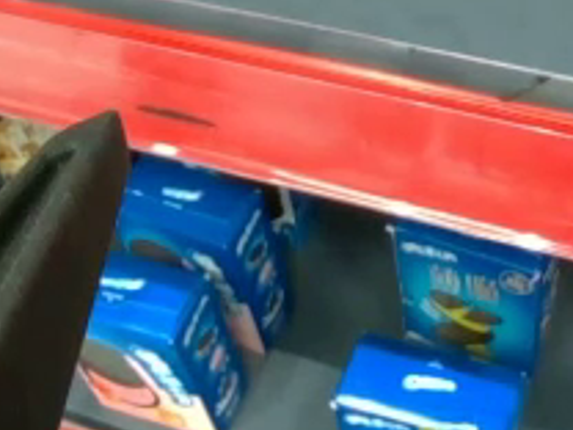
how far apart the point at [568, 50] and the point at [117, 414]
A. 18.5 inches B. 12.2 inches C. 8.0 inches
A. 18.5 inches

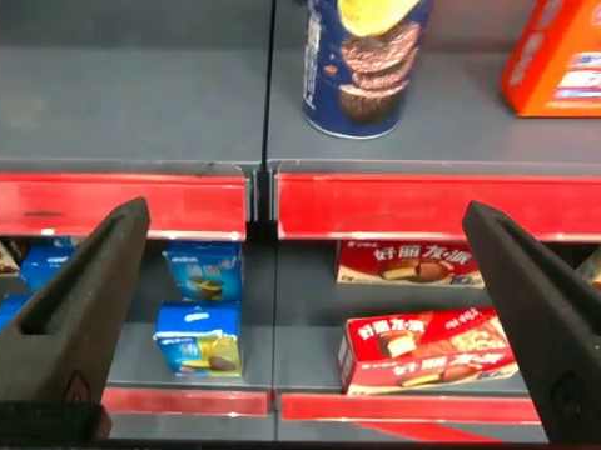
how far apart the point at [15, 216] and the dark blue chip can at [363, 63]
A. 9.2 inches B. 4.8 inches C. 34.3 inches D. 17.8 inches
A. 9.2 inches

